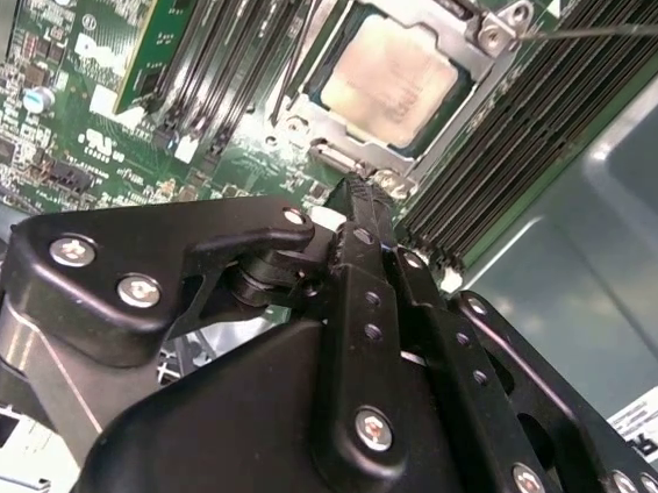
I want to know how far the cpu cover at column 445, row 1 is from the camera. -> 163 mm
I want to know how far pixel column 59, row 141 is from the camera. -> 199 mm
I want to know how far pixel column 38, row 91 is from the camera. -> 183 mm
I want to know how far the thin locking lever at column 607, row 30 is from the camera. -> 168 mm
